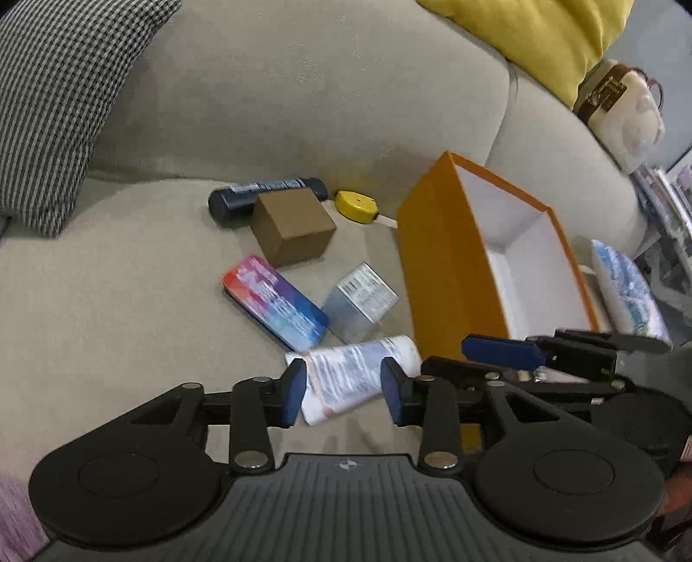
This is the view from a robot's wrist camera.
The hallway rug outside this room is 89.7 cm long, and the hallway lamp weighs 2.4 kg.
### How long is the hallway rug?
The hallway rug is 89.7 cm long.

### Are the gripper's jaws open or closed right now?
The gripper is open.

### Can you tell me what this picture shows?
A black gripper with blue pads reaches over a beige sofa where several small items lie beside an open orange box with a white interior.

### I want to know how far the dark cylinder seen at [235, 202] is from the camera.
11.0 inches.

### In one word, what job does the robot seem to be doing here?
Tidying

